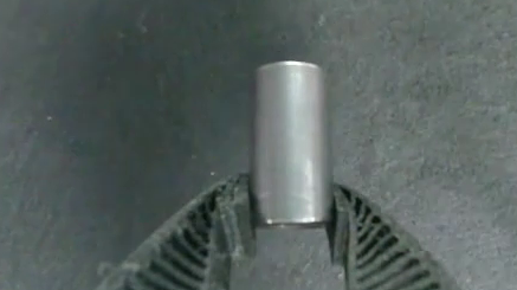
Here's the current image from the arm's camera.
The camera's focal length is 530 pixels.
Quick one: is the dark grey sleeve under 1.4 inches wide?
yep
For this image, determine the depth of the dark grey sleeve. Use inches.
Roughly 4.9 inches.
What length does the dark grey sleeve have (inches)?
It's 1.5 inches long.
